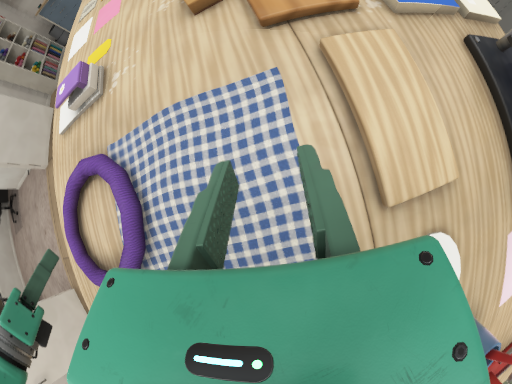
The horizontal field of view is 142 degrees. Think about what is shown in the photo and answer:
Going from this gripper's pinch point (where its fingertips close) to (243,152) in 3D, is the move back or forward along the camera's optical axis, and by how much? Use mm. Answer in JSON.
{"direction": "forward", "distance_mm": 97}

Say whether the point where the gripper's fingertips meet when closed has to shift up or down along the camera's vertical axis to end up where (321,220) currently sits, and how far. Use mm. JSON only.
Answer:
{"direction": "down", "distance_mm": 33}

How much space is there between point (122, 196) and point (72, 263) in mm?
307

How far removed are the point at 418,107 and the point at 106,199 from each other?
1.565 ft

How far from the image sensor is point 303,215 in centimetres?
22.8

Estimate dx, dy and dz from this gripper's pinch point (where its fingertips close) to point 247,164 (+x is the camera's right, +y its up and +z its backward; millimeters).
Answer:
(-17, 9, -96)

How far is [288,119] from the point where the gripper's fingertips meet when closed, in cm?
10.9

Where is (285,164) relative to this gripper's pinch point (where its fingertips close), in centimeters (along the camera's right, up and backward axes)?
(2.6, 0.8, -8.7)

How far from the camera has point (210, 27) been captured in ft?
0.815

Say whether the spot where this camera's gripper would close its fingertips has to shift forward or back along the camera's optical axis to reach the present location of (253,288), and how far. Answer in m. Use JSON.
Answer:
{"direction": "back", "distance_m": 0.099}

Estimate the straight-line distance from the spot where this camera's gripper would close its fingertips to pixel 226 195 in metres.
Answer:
0.045

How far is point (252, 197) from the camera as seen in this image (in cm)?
23.9

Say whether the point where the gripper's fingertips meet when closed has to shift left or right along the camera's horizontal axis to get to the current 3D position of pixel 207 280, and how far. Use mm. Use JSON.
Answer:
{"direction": "left", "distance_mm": 20}

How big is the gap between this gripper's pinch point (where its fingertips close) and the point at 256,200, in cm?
10.0

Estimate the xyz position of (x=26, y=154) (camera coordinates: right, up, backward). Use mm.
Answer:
(-2631, 430, -1282)

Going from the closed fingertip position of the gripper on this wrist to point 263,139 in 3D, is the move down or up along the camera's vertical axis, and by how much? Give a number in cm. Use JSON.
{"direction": "up", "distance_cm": 3.8}

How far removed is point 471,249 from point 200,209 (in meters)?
0.362

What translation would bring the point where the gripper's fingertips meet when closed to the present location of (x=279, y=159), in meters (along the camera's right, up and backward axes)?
(0.019, 0.014, -0.088)

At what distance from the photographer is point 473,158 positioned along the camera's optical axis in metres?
0.176

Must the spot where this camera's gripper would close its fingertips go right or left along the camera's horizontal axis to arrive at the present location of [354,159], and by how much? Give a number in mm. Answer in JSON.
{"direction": "right", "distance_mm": 105}
